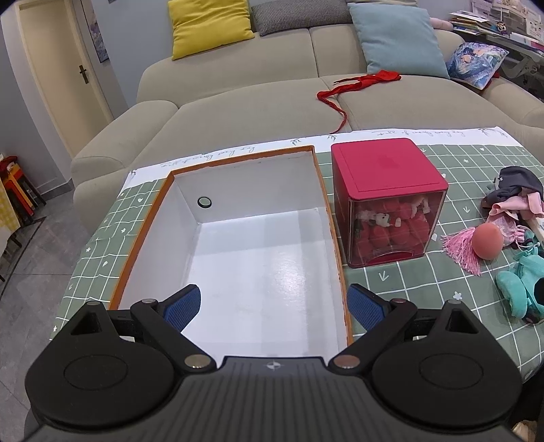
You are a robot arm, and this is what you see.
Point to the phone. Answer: This image doesn't seem to have a phone in it.
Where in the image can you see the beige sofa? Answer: (272, 99)
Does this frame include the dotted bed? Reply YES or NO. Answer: NO.
